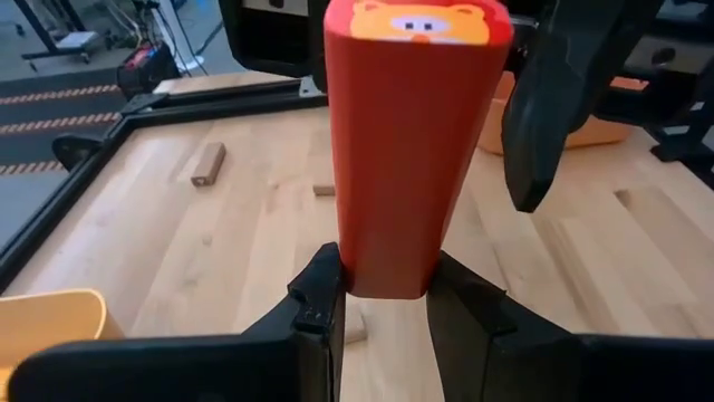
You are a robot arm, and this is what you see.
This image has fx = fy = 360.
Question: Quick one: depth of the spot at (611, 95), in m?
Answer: About 0.147 metres

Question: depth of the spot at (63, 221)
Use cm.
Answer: About 43.4 centimetres

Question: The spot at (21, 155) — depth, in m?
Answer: About 2.262 metres

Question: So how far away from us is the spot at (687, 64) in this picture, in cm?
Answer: About 12.5 centimetres

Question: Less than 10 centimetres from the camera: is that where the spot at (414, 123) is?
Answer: Yep

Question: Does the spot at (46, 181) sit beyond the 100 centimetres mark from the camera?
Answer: Yep

